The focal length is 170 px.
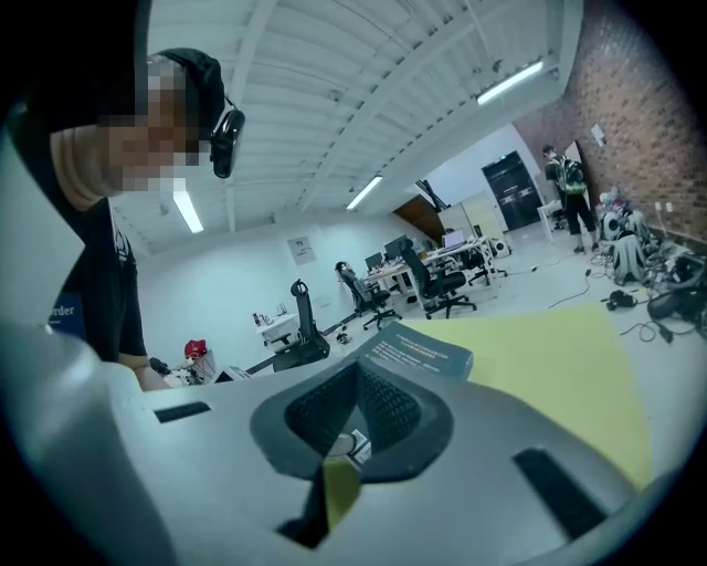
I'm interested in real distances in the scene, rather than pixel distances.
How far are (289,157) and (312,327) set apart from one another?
2444 mm

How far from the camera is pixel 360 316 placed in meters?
3.83

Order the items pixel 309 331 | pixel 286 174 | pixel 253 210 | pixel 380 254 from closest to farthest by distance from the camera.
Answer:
1. pixel 309 331
2. pixel 286 174
3. pixel 253 210
4. pixel 380 254

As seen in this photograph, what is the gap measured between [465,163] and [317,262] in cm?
747.5

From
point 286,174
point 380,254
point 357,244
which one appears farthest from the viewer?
point 357,244

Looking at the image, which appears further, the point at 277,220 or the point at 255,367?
the point at 277,220

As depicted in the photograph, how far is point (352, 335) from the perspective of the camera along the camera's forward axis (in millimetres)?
2860

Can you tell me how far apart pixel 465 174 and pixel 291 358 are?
27.268ft

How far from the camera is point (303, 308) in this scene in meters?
1.67

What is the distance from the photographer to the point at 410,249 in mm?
2111

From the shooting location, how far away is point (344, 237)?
14.163ft

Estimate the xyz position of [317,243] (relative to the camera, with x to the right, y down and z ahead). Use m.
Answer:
(-0.886, -0.818, 3.826)

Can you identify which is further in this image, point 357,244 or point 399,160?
point 357,244

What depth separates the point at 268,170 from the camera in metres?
2.19

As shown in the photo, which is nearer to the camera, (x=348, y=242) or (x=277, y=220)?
(x=277, y=220)

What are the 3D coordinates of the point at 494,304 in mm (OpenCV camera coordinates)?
(1633, 305, 1628)

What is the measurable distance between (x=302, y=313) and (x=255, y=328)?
1863 millimetres

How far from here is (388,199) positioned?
4.30 m

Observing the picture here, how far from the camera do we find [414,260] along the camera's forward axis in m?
2.06

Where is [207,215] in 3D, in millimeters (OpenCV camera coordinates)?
(-2670, -1146, 2324)

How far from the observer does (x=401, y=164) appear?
123.28 inches

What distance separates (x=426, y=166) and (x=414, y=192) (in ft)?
4.72

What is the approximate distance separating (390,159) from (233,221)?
344.0cm
